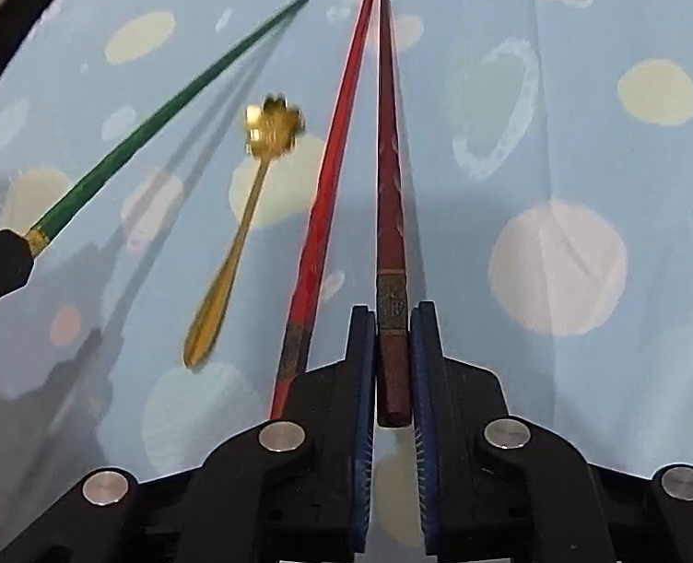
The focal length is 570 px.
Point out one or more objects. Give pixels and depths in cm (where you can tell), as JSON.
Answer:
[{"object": "bright red chopstick", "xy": [331, 171], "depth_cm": 22.3}, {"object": "gold flower-headed spoon", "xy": [243, 224], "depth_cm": 22.6}, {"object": "dark red chopstick", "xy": [388, 154]}]

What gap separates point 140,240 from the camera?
24.0cm

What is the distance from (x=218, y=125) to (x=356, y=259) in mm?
107

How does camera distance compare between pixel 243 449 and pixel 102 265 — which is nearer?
pixel 243 449

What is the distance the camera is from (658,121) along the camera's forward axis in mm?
188

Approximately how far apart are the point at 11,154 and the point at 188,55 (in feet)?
0.436

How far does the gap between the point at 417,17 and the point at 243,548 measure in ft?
0.833

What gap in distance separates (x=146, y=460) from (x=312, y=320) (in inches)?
3.12

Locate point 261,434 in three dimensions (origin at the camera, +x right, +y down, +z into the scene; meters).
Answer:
(-0.013, 0.023, 0.083)

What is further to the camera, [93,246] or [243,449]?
[93,246]

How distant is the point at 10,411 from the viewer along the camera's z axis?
0.217 meters

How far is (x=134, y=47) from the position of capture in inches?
12.63

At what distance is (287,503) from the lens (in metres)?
0.075

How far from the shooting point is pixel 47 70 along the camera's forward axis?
0.346 m

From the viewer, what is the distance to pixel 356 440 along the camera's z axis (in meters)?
0.085

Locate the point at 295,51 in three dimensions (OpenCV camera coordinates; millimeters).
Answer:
(-27, -114, 269)

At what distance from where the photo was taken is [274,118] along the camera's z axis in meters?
0.233

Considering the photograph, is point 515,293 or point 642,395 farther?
point 515,293
